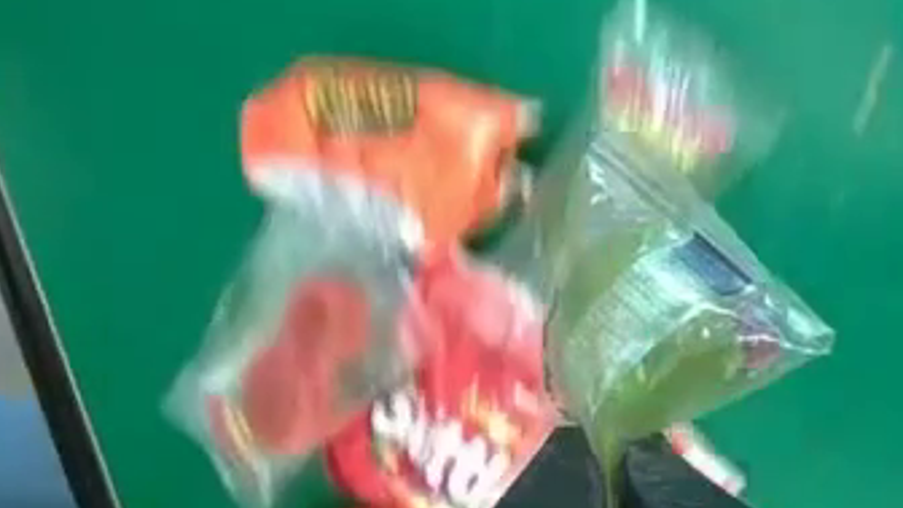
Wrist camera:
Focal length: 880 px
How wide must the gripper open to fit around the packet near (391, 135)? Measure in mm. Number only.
33
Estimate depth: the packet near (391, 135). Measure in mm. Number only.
184
